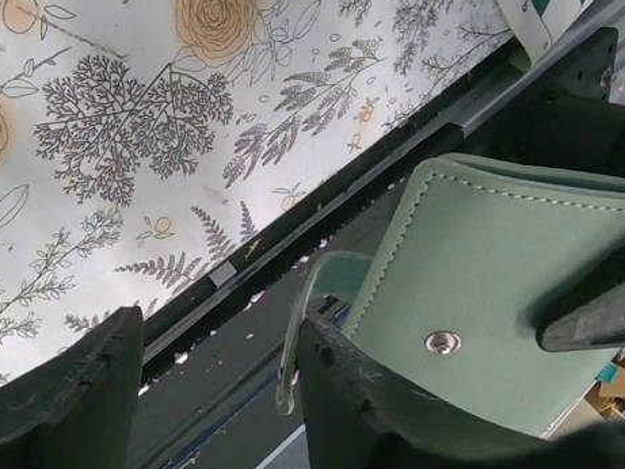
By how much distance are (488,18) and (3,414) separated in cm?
35.1

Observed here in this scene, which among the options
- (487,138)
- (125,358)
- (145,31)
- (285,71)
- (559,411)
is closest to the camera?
(125,358)

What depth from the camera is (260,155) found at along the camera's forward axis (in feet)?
0.893

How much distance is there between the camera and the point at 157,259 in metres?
0.251

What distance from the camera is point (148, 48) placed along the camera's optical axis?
212mm

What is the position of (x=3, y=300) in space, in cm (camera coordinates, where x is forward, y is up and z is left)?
(20.6, -2.5, 11.7)

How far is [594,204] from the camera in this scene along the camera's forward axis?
0.140m

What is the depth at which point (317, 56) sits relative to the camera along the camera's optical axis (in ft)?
0.898

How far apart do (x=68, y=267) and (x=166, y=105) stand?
7.6 cm

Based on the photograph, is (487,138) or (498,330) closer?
(498,330)

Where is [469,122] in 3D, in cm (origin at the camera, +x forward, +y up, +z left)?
(38.4, 7.0, -9.6)

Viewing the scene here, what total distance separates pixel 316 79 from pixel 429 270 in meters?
0.158

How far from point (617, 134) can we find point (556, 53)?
3.25 inches

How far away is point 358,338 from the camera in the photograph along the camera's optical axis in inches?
6.17

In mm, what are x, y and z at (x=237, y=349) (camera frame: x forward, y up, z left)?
(312, -62, 41)

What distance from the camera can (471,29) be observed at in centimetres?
35.0

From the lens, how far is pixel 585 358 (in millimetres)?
171

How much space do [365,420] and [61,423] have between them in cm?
4.1

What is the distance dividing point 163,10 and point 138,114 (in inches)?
1.55

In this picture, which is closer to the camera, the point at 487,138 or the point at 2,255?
the point at 2,255

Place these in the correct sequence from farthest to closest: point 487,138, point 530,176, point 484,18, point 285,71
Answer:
1. point 487,138
2. point 484,18
3. point 285,71
4. point 530,176

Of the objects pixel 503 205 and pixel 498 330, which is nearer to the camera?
pixel 503 205

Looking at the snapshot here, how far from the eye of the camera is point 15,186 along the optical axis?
194 mm
